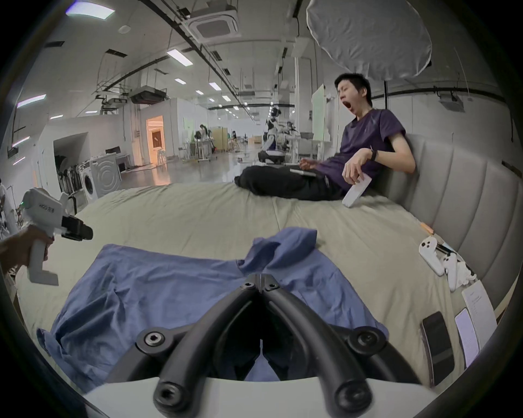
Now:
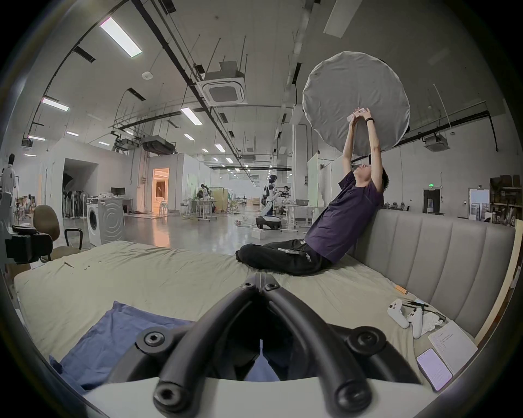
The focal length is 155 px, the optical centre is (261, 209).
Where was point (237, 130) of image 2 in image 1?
[233, 67]
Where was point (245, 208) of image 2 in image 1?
[246, 146]
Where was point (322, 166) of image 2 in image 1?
[328, 100]
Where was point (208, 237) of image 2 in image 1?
[209, 176]
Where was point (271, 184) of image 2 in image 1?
[273, 117]
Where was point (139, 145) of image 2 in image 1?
[127, 100]
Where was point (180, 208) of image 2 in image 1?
[178, 153]
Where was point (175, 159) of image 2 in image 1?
[167, 105]
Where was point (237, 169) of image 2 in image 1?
[235, 107]
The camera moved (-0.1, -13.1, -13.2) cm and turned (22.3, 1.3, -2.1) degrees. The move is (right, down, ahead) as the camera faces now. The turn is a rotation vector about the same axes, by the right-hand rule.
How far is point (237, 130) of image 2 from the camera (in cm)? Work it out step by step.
Match in image 1: (233, 67)
Lens distortion: too large to triangulate
Estimated depth ~ 720.2 cm
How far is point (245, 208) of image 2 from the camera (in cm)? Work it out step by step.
Match in image 1: (246, 146)
Lens distortion: small
Corrected for the turn = (246, 146) rotated by (-22.3, -1.3, 2.1) degrees = (245, 209)
Disparity in y = 209 - 208 = 1 px, too small to triangulate
Estimated depth ~ 698.7 cm
